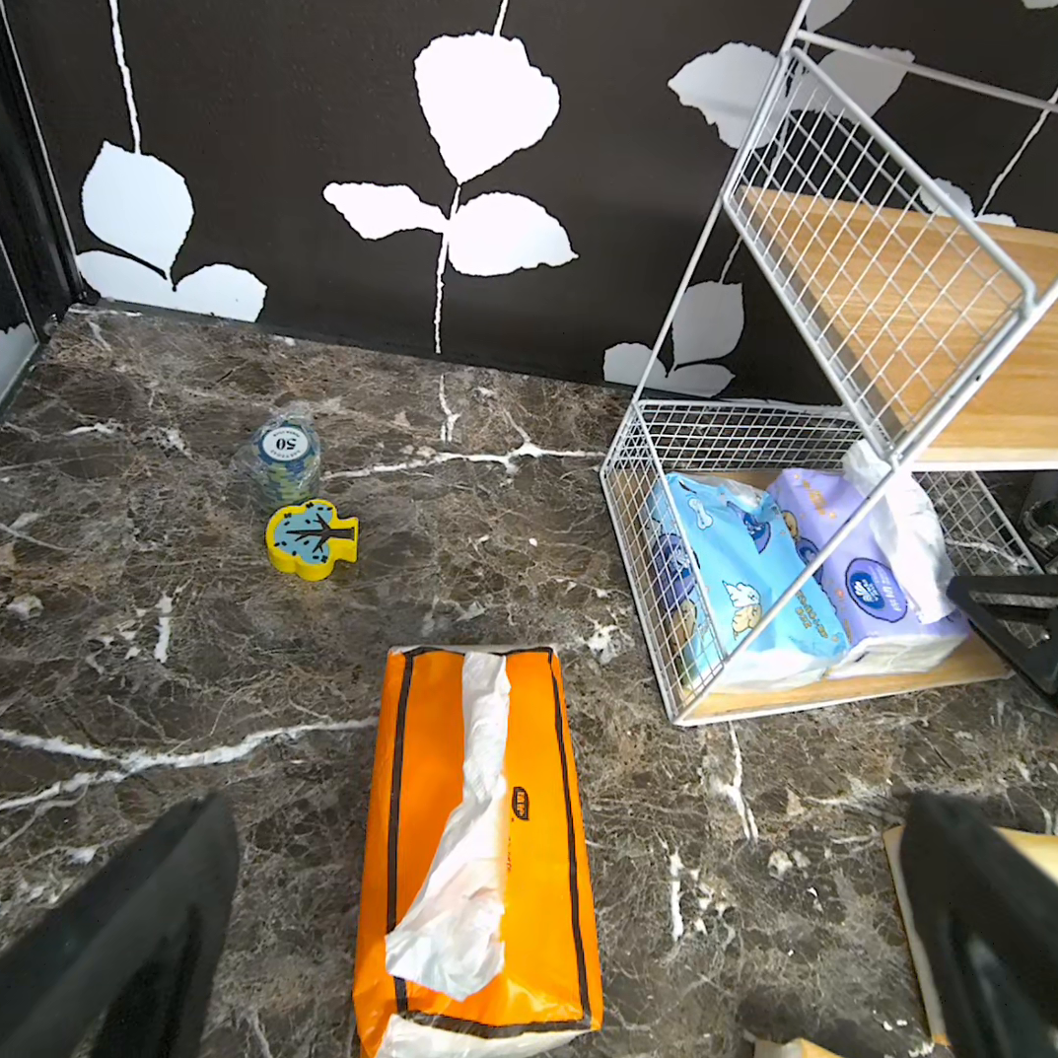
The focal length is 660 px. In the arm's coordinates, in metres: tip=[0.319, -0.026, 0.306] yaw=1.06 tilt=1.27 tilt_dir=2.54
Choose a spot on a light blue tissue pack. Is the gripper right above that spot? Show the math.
Light blue tissue pack: pixel (727, 520)
Spot straight below the gripper: (418, 1037)
Gap right in the image ≈ 0.161 m
Gap up in the image ≈ 0.259 m
Image right, in the arm's axes = (cos(yaw), sin(yaw)) = (cos(1.06), sin(1.06)) = (0.489, 0.872)
Image up, in the arm's axes = (-sin(yaw), cos(yaw)) = (-0.872, 0.489)
Move = gap right × image right + gap up × image up = 0.161 × (0.489, 0.872) + 0.259 × (-0.872, 0.489) = (-0.147, 0.267) m
Target = tip + move = (0.319, -0.026) + (-0.147, 0.267) = (0.172, 0.241) m
Distance to move = √((-0.147)² + 0.267²) = 0.305 m
Lined up (within 0.02 m)? 0.305 ≥ 0.02, so no
